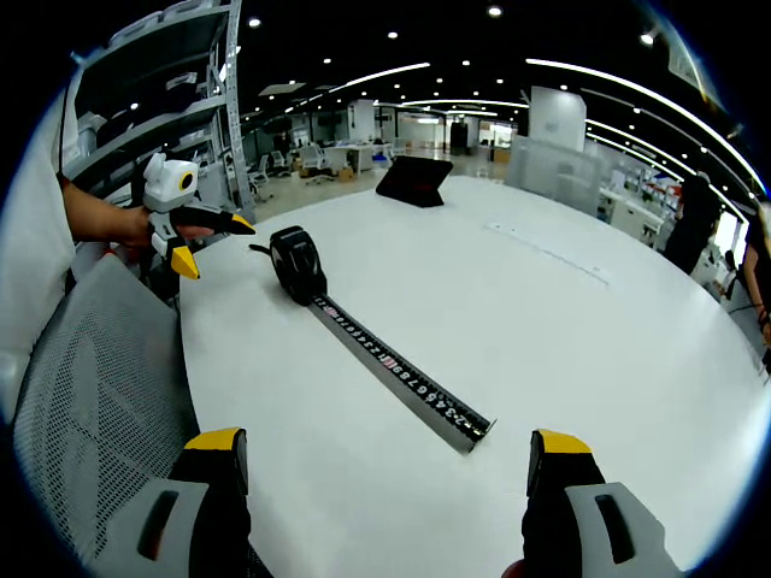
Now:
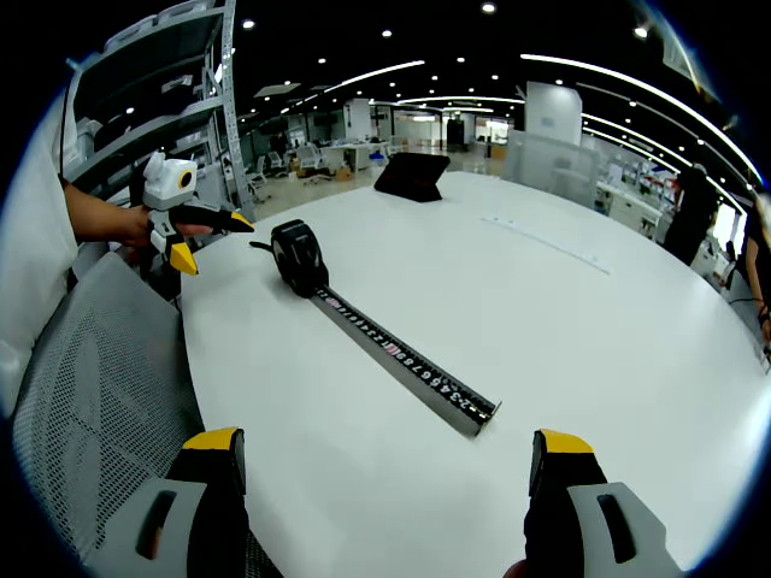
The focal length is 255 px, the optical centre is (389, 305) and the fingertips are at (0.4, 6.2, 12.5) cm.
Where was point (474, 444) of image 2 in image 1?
[467, 460]
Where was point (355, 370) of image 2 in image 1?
[351, 382]
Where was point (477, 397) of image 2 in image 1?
[472, 413]
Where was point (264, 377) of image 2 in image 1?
[261, 385]
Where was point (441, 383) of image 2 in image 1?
[437, 398]
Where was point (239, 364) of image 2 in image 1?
[236, 371]
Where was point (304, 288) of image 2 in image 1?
[302, 295]
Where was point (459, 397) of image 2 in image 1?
[454, 413]
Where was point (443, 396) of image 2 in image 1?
[439, 412]
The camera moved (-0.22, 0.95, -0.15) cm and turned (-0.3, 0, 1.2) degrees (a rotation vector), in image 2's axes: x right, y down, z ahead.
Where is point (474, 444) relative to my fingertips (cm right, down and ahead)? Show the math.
Match in image 1: (467, 460)
Lens distortion: too large to triangulate
Estimated depth ≈ 15.6 cm
Right of the camera ≈ 6.0 cm
Down from the camera ≈ 10.0 cm
From the fingertips = (right, down, depth) − fingertips = (6.0, 10.0, 15.6) − (0.4, 6.2, 12.5) = (5.6, 3.8, 3.1) cm
Between the fingers? no
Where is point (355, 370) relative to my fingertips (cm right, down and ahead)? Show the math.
Match in image 1: (351, 382)
Lens distortion: too large to triangulate
Estimated depth ≈ 21.4 cm
Right of the camera ≈ -2.9 cm
Down from the camera ≈ 5.6 cm
From the fingertips = (right, down, depth) − fingertips = (-2.9, 5.6, 21.4) − (0.4, 6.2, 12.5) = (-3.3, -0.6, 8.9) cm
Between the fingers? no
